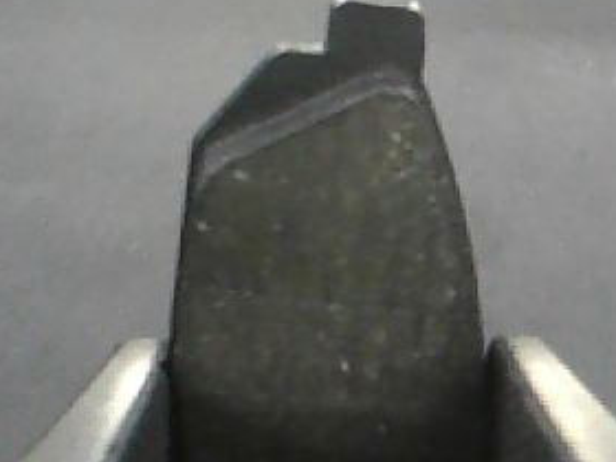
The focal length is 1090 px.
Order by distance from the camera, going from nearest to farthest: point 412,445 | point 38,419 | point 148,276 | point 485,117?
point 412,445 < point 38,419 < point 148,276 < point 485,117

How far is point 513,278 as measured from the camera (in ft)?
1.738

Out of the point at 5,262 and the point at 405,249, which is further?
the point at 5,262

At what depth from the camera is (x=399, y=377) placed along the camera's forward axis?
0.407 ft

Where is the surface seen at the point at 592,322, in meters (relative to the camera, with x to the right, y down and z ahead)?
(0.132, 0.042, 0.506)

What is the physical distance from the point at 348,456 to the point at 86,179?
0.486 meters

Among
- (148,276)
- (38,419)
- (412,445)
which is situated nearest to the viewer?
(412,445)

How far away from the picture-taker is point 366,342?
0.124 metres

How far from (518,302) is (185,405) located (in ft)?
1.343

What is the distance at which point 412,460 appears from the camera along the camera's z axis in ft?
0.406

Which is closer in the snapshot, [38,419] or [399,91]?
[399,91]

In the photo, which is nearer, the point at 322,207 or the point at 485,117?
the point at 322,207

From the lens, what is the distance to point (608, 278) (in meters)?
0.530

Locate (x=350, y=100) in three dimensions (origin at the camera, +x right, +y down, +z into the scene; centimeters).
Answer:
(0.5, -1.6, 12.9)

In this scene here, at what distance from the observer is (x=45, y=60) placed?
26.91 inches

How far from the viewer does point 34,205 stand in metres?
0.572

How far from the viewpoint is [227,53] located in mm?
693

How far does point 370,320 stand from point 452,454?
17 mm

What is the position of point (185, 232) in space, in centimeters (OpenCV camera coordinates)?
(-1.4, 0.0, 12.7)

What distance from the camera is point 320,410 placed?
0.123 meters

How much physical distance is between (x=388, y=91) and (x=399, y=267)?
0.021 m

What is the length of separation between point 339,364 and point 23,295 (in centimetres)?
42.0

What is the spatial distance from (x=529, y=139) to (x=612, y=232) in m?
0.088
